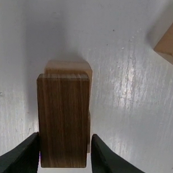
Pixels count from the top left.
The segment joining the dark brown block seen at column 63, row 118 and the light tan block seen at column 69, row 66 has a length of 3.5 centimeters.
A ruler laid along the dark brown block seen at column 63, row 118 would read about 6.0 centimeters.
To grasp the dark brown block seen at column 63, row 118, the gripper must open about 3.0 centimeters.
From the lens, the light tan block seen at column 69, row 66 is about 14.2 centimeters away.
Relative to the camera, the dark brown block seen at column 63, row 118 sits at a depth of 13.2 centimeters.
